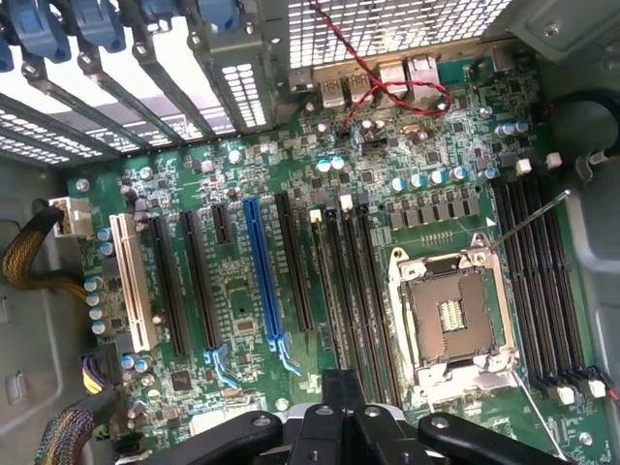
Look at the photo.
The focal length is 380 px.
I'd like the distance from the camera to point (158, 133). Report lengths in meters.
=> 0.221 m
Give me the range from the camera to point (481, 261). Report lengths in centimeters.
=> 24.9 cm
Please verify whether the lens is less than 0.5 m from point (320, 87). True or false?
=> true
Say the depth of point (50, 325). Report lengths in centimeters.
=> 21.8 cm
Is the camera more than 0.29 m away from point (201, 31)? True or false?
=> false
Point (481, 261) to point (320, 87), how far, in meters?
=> 0.153 m
